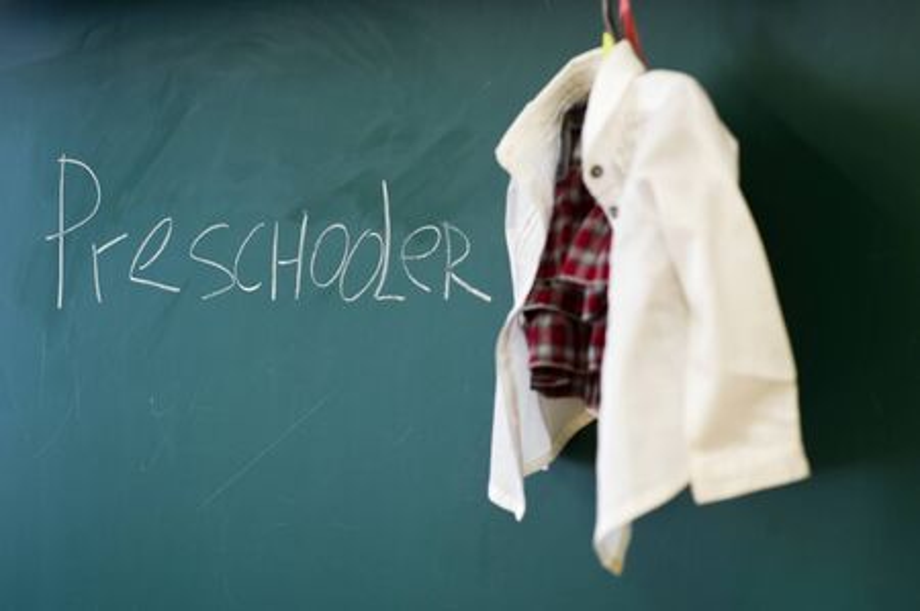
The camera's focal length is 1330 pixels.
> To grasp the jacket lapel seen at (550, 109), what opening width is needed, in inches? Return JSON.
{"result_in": 2.8}
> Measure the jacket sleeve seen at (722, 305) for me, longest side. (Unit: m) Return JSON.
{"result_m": 0.316}
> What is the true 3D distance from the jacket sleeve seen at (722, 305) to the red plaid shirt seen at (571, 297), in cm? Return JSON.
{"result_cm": 18.1}
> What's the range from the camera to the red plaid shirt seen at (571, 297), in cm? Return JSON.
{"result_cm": 114.3}
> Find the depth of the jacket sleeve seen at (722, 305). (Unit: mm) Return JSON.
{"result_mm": 993}
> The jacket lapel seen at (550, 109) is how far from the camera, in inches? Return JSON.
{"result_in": 46.0}
